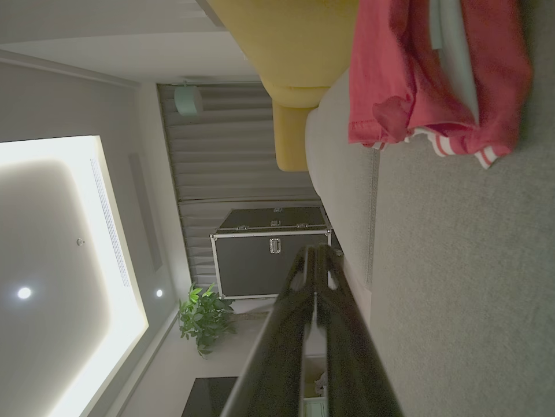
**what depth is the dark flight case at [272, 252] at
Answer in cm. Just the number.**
281

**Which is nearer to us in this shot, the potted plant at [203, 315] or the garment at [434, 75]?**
garment

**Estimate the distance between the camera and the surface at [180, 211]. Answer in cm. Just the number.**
398

